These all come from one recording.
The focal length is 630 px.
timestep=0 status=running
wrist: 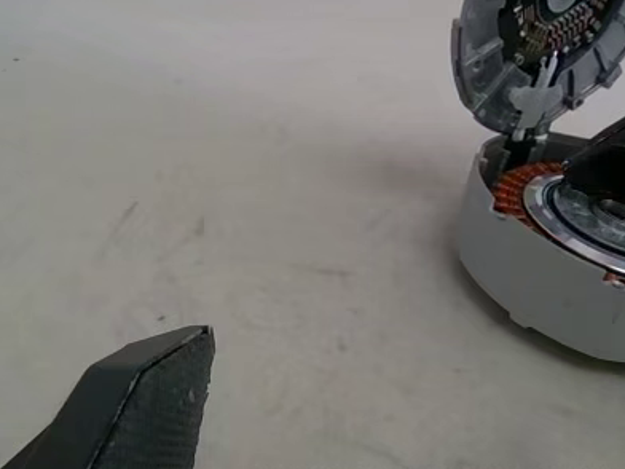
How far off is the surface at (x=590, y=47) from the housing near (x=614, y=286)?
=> 9.0 cm
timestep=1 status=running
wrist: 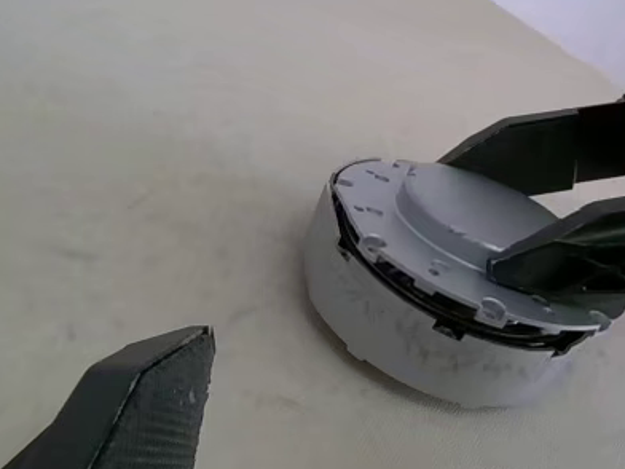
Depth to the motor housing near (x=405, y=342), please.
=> 15.7 cm
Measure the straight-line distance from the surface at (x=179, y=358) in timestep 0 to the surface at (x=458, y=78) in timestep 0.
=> 12.2 cm
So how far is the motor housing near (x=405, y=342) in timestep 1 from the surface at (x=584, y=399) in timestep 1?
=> 7.6 cm
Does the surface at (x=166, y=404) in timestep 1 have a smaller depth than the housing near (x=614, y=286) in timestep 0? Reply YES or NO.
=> YES
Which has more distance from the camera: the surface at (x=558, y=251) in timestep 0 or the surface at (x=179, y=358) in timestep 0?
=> the surface at (x=558, y=251) in timestep 0
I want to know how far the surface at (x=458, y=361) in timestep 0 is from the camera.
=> 15.1 cm
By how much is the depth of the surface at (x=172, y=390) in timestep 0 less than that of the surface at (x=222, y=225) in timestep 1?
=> 12.0 cm
